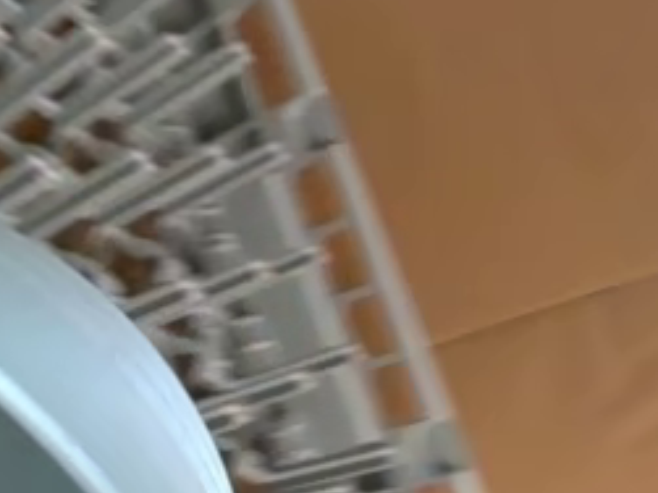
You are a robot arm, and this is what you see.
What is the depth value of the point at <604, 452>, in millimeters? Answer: 592
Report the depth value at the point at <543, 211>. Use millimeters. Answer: 597
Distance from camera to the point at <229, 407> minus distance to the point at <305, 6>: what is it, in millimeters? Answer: -230
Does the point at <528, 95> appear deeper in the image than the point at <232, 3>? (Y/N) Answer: Y
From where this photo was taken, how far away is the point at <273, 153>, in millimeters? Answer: 473
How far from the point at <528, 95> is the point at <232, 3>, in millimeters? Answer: 217
